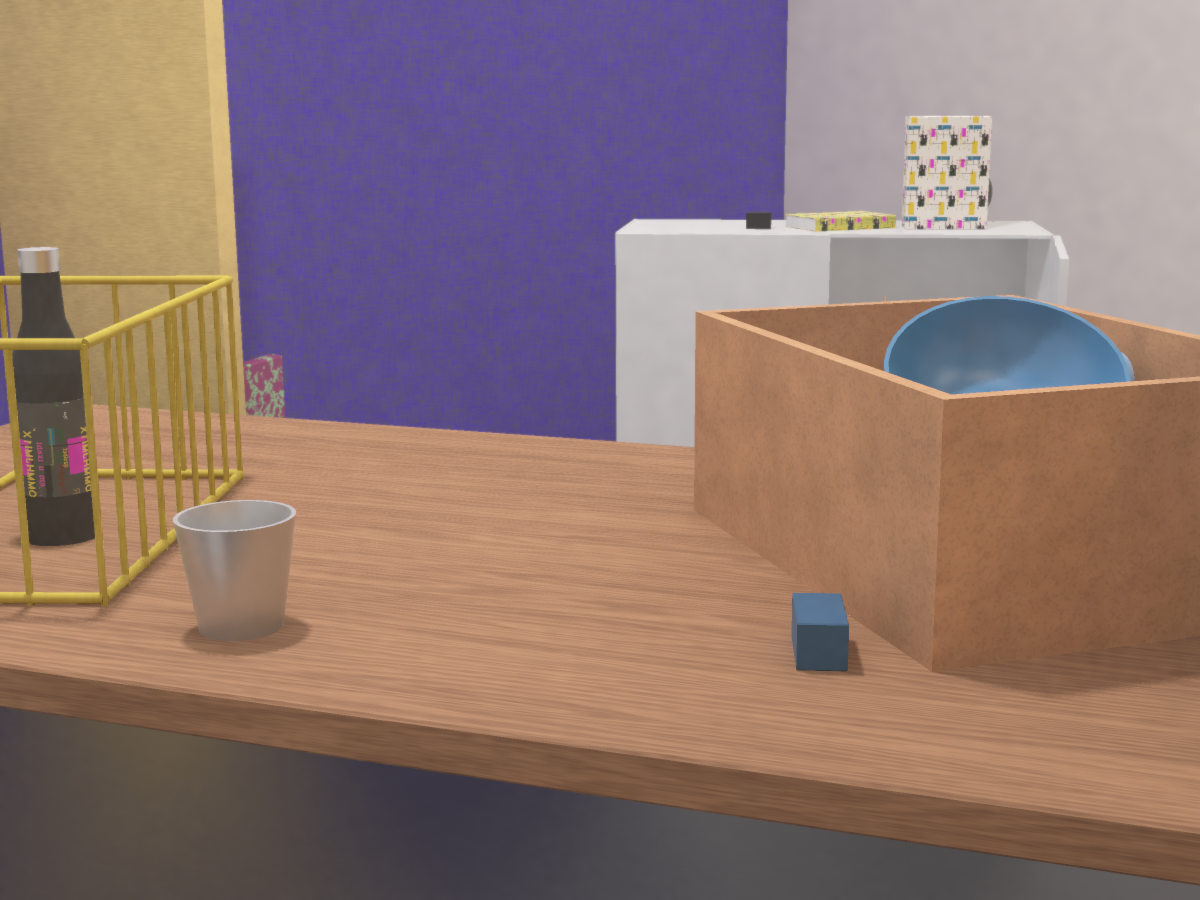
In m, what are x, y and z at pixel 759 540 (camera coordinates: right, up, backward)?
(0.122, -0.069, -1.202)

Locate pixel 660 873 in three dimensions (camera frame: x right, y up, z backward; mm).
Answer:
(97, -678, -2510)

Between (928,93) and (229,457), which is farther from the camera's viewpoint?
(928,93)

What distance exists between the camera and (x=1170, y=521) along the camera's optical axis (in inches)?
39.09

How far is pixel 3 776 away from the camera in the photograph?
9.453 ft

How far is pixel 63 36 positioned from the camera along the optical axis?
3324 millimetres

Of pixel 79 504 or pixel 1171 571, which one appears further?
pixel 79 504

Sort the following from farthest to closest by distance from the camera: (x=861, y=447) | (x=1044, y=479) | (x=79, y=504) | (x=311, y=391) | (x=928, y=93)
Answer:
(x=928, y=93) → (x=311, y=391) → (x=79, y=504) → (x=861, y=447) → (x=1044, y=479)

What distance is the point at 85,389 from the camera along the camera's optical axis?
1058mm

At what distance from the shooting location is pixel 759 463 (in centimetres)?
119.1

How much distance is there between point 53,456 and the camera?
1.22 meters

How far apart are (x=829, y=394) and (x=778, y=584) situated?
15.2 cm

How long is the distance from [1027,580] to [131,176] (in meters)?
2.77

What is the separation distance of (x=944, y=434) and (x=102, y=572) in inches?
22.80

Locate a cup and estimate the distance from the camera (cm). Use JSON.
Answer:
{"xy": [237, 565], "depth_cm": 100.3}

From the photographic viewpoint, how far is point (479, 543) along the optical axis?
1.24 metres

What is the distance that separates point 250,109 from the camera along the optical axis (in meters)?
4.45

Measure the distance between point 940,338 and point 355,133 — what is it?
380.2cm
